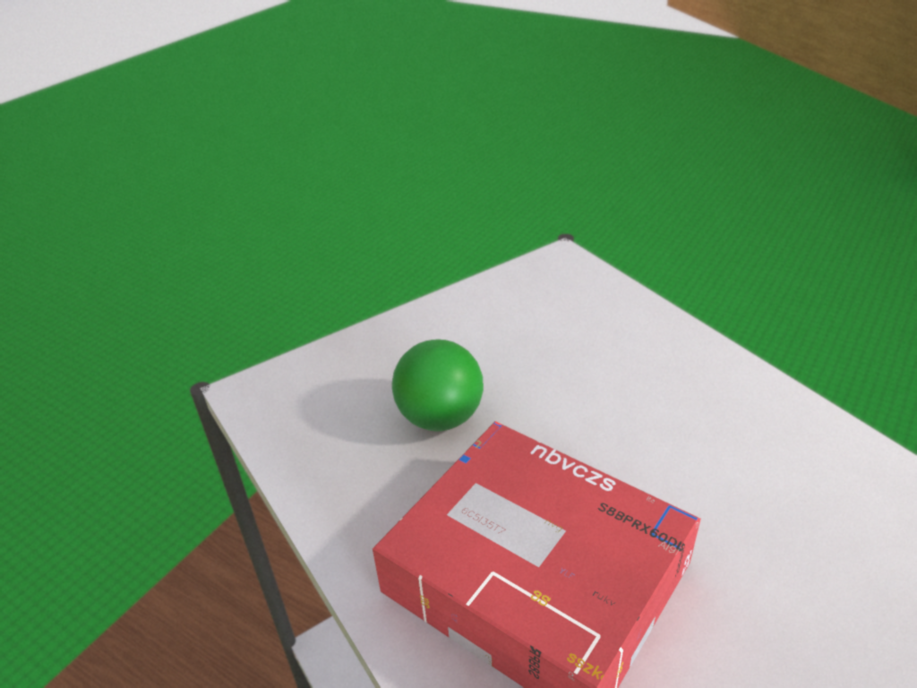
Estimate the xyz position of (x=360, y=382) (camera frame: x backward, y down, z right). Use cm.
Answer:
(-35.9, 1.8, -4.7)

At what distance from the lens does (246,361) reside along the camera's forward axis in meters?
2.322

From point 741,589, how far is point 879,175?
132.21 inches

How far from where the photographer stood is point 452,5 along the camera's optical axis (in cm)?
540.2

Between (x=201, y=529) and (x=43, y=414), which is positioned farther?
(x=43, y=414)

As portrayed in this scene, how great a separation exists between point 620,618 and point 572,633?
0.051 feet

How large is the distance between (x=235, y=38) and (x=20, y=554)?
13.599 ft

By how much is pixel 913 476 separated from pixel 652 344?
0.124m

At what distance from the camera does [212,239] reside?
9.589 feet

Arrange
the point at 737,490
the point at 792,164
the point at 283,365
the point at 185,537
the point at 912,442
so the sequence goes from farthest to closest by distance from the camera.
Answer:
the point at 792,164, the point at 912,442, the point at 185,537, the point at 283,365, the point at 737,490

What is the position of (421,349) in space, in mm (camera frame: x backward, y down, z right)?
(-314, 2, -16)

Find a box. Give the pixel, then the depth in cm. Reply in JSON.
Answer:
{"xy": [537, 562], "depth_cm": 24.4}

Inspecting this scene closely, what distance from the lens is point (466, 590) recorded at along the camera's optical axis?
237mm

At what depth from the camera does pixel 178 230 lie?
9.813ft

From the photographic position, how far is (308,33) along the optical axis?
502.6 centimetres

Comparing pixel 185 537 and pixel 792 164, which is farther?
pixel 792 164

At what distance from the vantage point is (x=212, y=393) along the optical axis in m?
0.358

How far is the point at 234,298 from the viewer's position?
102.19 inches
